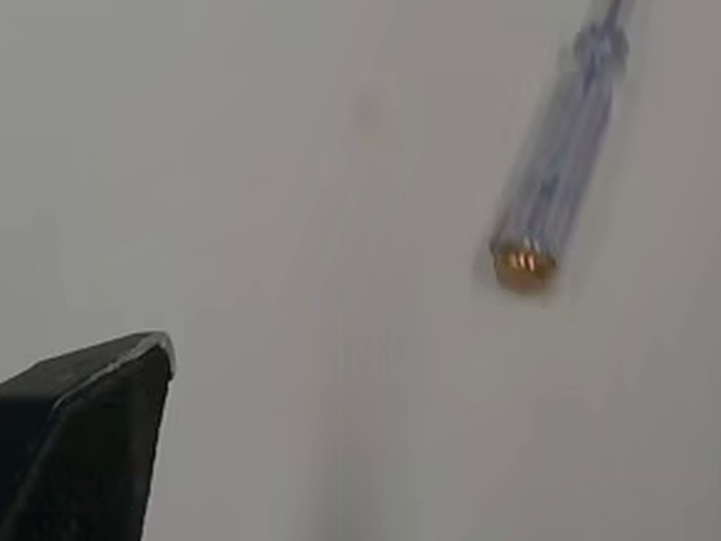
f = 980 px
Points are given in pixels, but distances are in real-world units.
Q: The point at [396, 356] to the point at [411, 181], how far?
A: 4.2cm
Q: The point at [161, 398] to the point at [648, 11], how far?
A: 17.9cm
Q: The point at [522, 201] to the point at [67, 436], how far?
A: 15.4cm
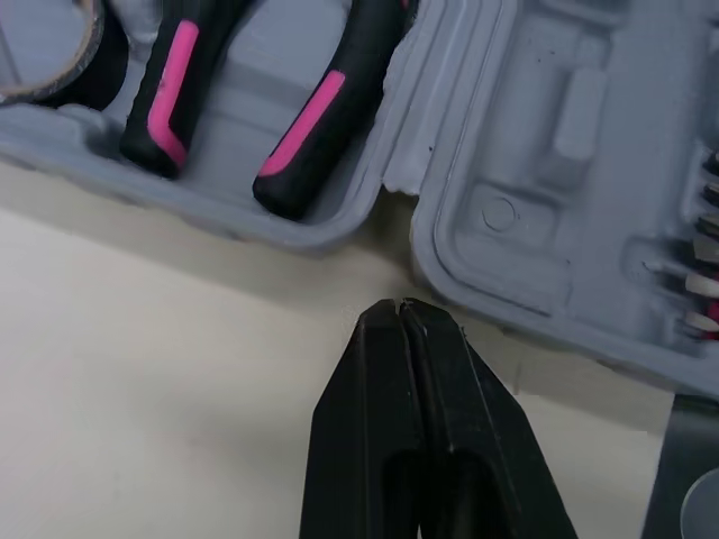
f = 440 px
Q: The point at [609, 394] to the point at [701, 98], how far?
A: 7.6cm
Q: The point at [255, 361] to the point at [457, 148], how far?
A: 6.4cm
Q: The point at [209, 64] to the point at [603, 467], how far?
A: 12.8cm
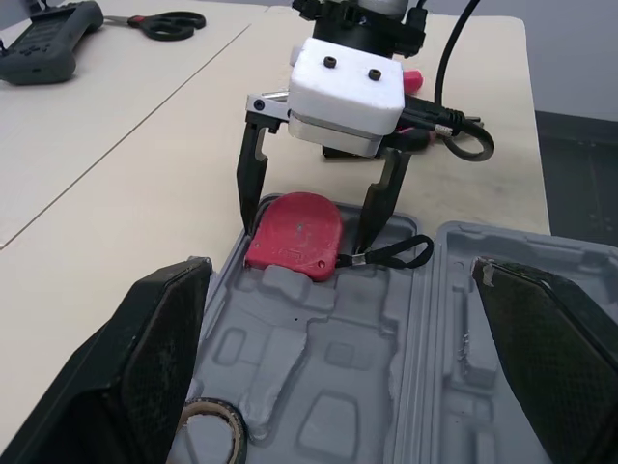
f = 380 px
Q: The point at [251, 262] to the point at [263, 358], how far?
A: 6.5cm
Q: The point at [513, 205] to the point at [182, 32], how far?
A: 50.9cm
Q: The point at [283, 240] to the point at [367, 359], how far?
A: 9.0cm
